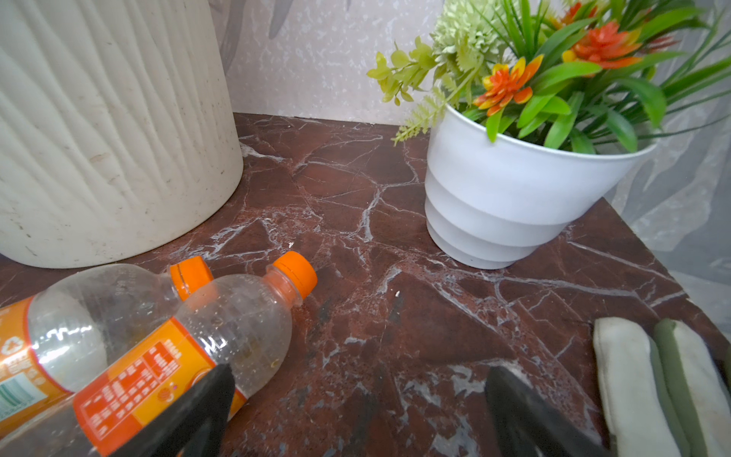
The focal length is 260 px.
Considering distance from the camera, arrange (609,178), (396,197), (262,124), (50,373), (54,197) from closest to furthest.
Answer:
(50,373), (609,178), (54,197), (396,197), (262,124)

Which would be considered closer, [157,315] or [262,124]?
[157,315]

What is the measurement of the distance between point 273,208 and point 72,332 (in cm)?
16.4

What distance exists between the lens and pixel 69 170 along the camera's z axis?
0.157 metres

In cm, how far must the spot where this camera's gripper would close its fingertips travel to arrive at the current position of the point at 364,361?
8.2

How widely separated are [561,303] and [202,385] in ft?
0.804

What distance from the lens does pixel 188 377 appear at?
0.365 ft

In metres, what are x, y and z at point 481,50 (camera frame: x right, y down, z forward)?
(0.085, -0.114, 0.174)

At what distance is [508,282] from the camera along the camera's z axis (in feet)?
0.705

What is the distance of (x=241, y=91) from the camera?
0.409m

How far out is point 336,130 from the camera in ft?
1.227

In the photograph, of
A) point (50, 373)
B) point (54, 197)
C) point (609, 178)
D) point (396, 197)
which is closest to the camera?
point (50, 373)

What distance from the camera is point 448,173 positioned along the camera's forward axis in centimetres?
17.5

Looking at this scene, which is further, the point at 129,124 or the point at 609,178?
the point at 129,124

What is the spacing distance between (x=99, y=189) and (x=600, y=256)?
0.407 metres

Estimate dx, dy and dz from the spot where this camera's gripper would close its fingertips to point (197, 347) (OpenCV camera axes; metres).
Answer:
(-0.071, -0.001, 0.023)

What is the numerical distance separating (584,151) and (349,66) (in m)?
0.338

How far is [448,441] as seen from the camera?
0.144m

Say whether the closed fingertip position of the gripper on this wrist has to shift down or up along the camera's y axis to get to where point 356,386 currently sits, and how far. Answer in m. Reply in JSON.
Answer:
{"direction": "down", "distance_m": 0.040}

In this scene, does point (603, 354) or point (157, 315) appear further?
point (603, 354)

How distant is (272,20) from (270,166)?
0.205 metres

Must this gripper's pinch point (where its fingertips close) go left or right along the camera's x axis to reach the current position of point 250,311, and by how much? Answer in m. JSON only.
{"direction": "left", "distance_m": 0.054}

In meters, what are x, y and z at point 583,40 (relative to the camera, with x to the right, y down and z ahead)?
(0.107, -0.084, 0.121)

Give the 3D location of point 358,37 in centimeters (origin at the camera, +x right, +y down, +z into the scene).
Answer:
(0.4, -25.3, 36.1)

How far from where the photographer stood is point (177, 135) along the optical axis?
0.194 metres

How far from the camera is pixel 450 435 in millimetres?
146

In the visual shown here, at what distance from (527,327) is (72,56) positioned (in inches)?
12.52
